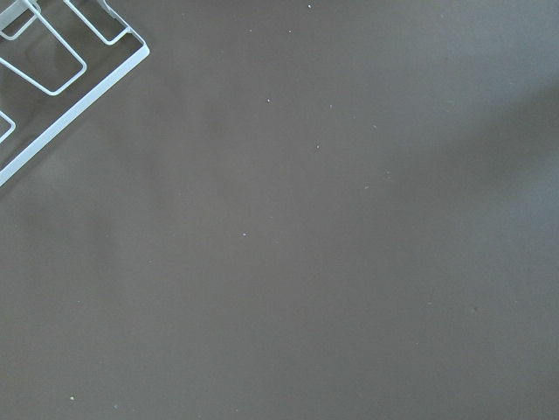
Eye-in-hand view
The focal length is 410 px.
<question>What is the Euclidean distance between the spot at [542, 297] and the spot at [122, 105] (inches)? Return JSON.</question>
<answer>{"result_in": 16.8}</answer>
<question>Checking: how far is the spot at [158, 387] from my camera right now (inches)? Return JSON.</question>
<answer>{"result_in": 13.6}</answer>
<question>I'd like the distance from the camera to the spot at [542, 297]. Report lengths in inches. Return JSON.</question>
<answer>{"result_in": 14.2}</answer>
